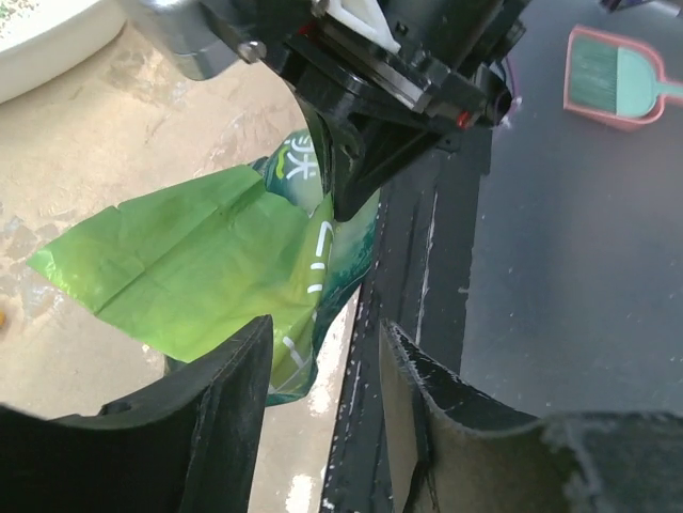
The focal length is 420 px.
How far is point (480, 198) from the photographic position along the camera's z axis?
0.47 metres

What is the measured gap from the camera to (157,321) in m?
0.19

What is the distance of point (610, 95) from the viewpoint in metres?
0.55

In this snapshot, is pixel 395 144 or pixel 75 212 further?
pixel 75 212

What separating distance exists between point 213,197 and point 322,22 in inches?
5.18

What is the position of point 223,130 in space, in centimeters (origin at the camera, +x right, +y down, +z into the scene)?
(-12.7, -13.2, 42.3)

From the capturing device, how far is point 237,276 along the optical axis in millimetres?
215

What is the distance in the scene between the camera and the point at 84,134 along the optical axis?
15.25 inches

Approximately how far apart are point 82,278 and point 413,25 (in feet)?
0.56

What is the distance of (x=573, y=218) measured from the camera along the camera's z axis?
1.622 ft

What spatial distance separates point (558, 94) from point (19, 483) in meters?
0.64

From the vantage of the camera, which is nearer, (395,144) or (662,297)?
(395,144)

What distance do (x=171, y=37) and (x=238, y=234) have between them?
0.15 m

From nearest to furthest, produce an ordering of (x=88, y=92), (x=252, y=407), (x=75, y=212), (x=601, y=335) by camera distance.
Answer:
1. (x=252, y=407)
2. (x=75, y=212)
3. (x=88, y=92)
4. (x=601, y=335)

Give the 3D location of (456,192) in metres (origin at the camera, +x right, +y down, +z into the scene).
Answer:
(0.120, -0.075, 0.464)

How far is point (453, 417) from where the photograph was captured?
2.69 inches

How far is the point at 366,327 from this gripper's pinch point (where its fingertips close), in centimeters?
25.6

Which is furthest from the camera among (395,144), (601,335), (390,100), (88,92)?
(601,335)

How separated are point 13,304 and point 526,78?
61.5cm

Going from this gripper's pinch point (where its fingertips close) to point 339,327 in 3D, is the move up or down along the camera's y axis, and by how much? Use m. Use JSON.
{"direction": "down", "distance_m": 0.040}

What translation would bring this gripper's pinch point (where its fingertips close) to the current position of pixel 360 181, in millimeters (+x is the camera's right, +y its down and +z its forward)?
(14, -66, 70)

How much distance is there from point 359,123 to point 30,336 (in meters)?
0.33

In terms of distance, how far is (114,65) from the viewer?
414mm

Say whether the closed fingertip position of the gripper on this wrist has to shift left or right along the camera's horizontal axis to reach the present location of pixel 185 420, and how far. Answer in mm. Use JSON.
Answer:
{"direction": "left", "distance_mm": 18}

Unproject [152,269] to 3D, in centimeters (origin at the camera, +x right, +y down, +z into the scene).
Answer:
(-9.6, 0.5, 20.2)

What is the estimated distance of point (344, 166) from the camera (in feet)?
0.65

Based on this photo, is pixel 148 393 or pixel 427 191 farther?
pixel 427 191
